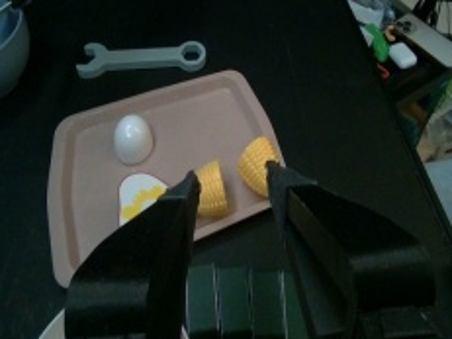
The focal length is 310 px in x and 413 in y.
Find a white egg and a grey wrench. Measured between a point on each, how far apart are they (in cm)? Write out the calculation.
White egg: at (132, 132), depth ≈ 30.5 cm
Grey wrench: at (143, 57), depth ≈ 38.8 cm
Gap across the image ≈ 7.2 cm
Depth gap = 38.8 - 30.5 = 8.3 cm
Straight-line distance = √(gap across the image² + depth gap²) = √(7.2² + 8.3²) = 11.0 cm
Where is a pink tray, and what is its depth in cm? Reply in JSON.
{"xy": [94, 175], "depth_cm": 30.4}
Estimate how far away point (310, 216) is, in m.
0.095
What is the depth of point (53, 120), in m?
0.340
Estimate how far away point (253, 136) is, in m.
0.339
